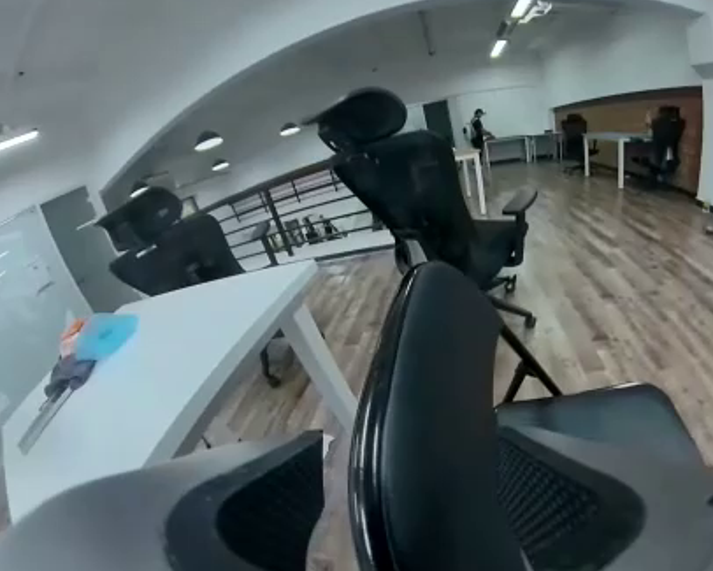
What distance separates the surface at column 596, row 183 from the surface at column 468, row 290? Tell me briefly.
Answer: Roughly 4.55 meters.
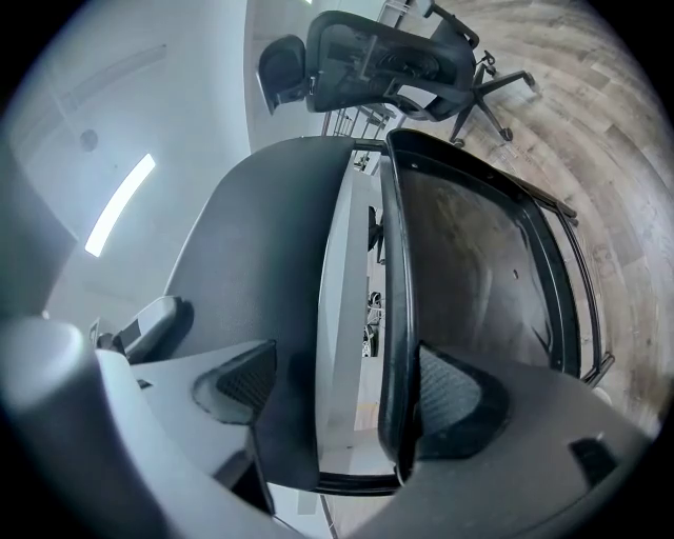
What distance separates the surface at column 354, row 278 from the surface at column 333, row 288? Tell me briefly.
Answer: Roughly 0.04 meters.
